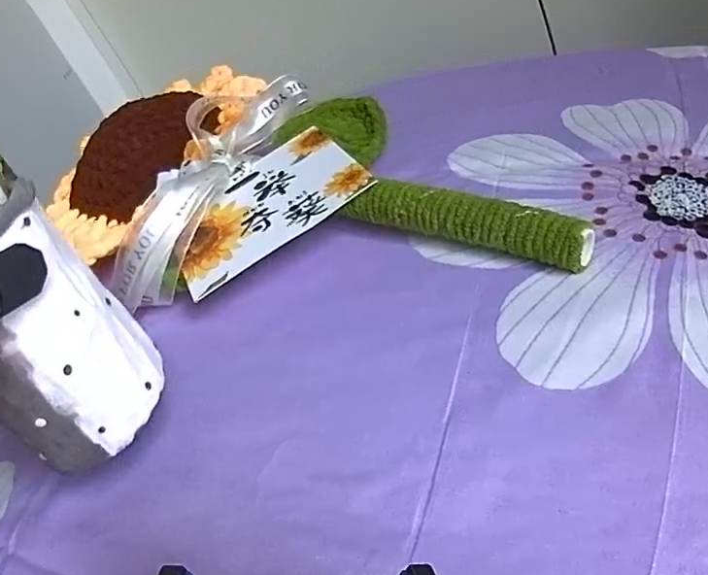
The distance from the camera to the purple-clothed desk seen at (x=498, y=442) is 7.6in.
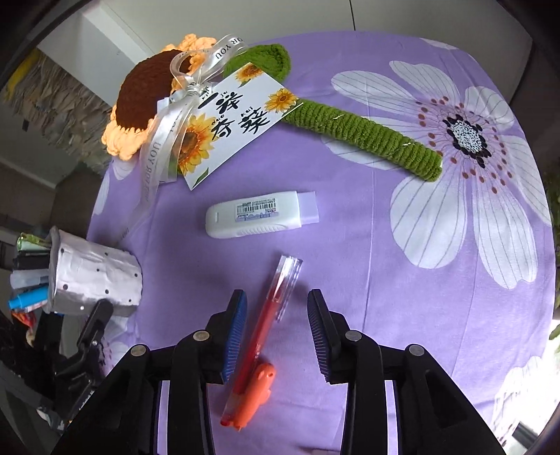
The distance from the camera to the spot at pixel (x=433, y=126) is 5.1in.
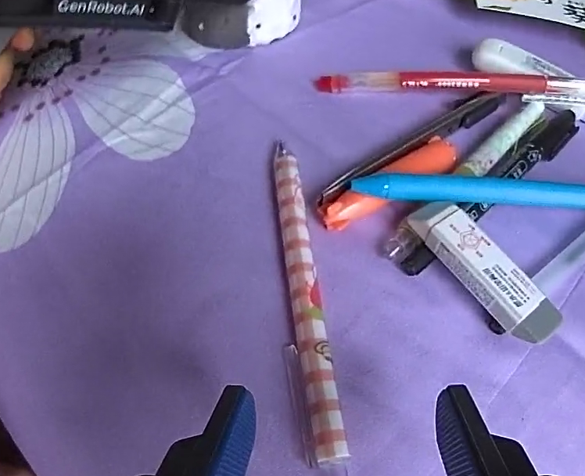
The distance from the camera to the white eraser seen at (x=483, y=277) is 5.9in.
